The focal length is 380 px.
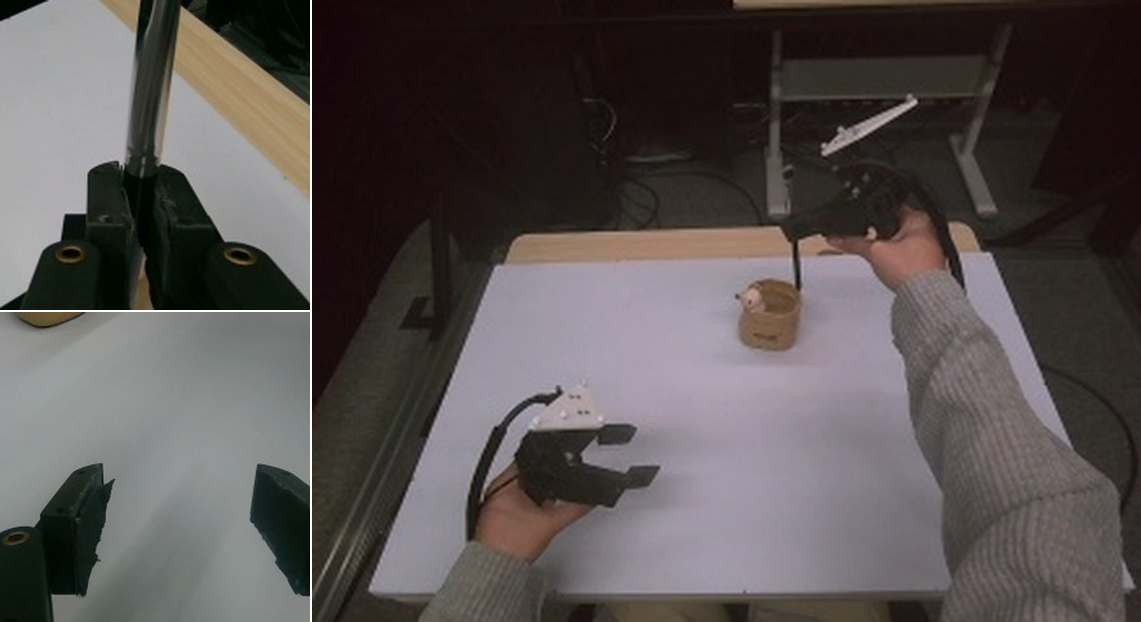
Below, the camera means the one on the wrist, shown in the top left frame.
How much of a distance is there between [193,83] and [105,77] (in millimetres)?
106

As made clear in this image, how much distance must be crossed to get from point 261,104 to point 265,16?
1.099 m

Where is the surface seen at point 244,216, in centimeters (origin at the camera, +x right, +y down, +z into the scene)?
(7.5, 5.3, 34.4)

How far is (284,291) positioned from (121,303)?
0.112 feet

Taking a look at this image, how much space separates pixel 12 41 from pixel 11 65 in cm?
4.8

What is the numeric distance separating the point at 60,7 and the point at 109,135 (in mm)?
247

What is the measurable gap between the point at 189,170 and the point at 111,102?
4.75 inches

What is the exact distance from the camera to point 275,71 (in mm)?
1491

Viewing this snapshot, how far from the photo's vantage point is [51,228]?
331 millimetres

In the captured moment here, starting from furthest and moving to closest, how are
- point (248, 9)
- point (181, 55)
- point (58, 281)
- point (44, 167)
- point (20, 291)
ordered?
point (248, 9), point (181, 55), point (44, 167), point (20, 291), point (58, 281)

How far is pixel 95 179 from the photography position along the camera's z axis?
0.335 ft

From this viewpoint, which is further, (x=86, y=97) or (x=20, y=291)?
(x=86, y=97)

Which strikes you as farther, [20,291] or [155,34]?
[20,291]

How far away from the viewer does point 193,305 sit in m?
0.081

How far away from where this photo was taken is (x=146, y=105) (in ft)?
0.285

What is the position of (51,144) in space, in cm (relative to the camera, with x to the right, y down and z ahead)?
(-10.8, -1.1, 38.7)

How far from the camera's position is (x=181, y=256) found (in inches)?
3.11

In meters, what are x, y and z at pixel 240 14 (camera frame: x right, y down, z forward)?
(0.315, -0.531, 1.523)

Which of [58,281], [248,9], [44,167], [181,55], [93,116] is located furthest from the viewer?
[248,9]

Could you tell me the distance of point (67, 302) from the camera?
0.189 feet

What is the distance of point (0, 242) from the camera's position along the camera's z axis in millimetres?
323

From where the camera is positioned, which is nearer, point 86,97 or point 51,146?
point 51,146

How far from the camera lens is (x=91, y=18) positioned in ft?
1.673
